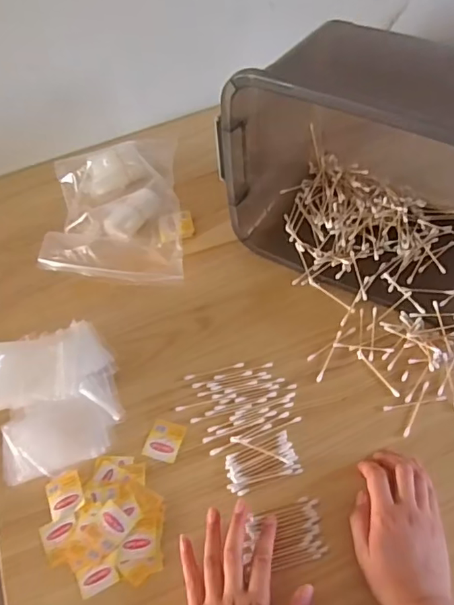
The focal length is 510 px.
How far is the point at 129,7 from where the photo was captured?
72.6cm

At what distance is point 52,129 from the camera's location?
800 millimetres

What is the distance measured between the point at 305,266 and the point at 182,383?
214 mm

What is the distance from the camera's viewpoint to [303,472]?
1.763ft

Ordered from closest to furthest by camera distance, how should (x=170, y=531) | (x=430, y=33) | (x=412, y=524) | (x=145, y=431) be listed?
(x=412, y=524)
(x=170, y=531)
(x=145, y=431)
(x=430, y=33)

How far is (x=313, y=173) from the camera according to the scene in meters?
0.742

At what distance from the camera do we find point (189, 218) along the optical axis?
728mm

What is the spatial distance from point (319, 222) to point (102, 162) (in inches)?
12.45

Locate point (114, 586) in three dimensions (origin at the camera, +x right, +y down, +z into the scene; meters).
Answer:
(-0.111, 0.282, 0.510)

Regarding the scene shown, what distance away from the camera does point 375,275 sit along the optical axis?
2.100ft

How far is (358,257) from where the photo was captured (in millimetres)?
654

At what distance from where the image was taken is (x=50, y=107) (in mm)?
778

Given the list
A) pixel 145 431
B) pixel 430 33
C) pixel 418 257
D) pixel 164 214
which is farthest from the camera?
pixel 430 33

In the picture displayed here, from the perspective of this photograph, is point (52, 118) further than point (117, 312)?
Yes

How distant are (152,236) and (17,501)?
1.213ft

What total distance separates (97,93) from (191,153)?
6.14 inches

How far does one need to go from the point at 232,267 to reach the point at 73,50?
373 mm

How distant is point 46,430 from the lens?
1.929 ft

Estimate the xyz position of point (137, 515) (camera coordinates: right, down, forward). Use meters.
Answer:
(-0.092, 0.224, 0.538)

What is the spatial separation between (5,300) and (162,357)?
226 millimetres

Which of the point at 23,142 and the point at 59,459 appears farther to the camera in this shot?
the point at 23,142

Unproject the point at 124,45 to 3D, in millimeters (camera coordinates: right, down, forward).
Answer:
(-140, -358, 752)

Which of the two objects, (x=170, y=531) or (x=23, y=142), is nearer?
(x=170, y=531)
